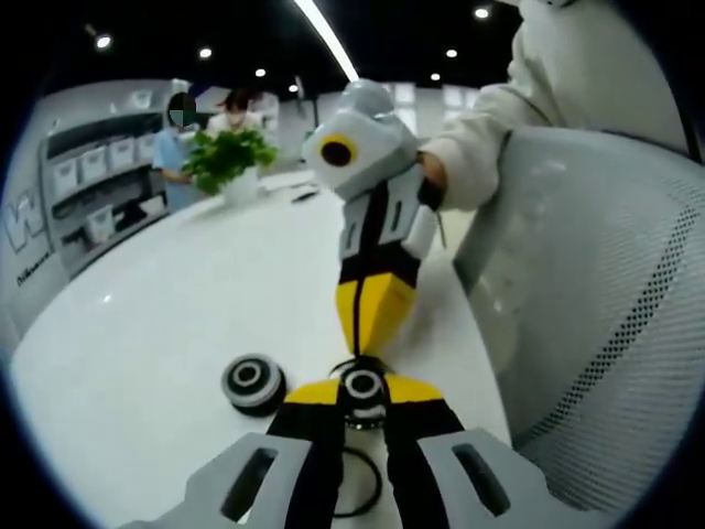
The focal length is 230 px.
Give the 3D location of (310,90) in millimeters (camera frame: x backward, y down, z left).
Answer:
(-3613, -3622, 958)

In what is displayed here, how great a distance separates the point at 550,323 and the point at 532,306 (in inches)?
1.10

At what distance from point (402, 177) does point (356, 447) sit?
0.583 ft

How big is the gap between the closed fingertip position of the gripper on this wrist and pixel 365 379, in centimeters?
1.2

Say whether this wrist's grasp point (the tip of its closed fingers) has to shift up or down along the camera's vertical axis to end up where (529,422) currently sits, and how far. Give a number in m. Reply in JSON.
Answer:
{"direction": "down", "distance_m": 0.053}

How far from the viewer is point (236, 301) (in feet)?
0.761

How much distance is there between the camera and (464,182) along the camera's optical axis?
0.684 ft

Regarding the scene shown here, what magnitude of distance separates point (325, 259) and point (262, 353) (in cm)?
16.2

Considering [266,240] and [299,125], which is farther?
[299,125]

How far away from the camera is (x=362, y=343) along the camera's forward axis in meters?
0.126

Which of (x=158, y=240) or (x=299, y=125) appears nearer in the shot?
(x=158, y=240)

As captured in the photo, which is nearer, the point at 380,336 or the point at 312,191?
the point at 380,336

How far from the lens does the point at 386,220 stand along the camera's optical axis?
0.152m

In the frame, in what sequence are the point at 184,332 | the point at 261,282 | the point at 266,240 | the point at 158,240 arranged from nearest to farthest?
the point at 184,332 → the point at 261,282 → the point at 266,240 → the point at 158,240

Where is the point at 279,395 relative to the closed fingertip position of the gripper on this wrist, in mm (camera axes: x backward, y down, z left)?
(-11, 19, 53)

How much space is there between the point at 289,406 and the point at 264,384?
0.058 metres

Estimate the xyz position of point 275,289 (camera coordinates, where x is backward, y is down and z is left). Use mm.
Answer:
(-248, 20, 91)

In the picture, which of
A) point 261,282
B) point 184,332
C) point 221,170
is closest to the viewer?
point 184,332

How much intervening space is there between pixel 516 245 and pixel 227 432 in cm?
28.7

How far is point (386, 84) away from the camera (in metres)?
3.526

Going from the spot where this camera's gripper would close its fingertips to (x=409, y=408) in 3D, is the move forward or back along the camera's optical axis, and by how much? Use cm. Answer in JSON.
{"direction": "back", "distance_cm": 4.1}

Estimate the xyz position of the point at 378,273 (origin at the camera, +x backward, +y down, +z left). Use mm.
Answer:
(-137, 2, -12)

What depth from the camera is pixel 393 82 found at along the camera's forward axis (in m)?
3.486

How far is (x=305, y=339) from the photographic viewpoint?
0.180m

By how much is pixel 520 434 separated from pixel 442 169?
0.786 ft

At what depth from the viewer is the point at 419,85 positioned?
136.19 inches

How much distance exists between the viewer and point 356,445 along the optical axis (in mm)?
103
